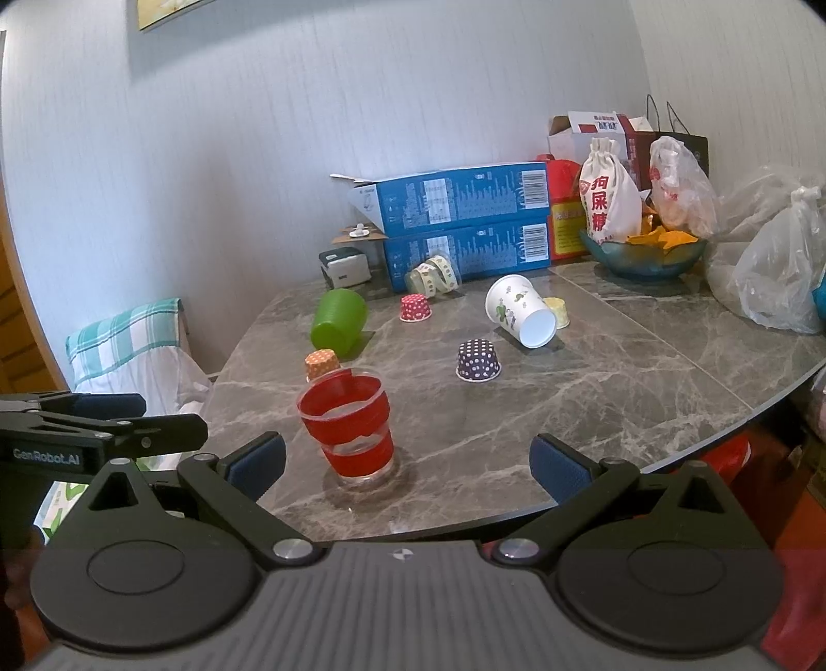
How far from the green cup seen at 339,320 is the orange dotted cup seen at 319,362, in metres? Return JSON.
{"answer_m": 0.067}
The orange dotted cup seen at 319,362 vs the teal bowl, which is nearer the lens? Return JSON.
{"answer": "orange dotted cup"}
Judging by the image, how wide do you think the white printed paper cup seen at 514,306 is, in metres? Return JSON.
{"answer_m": 0.057}
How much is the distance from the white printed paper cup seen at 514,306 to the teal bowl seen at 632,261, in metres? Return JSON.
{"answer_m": 0.255}
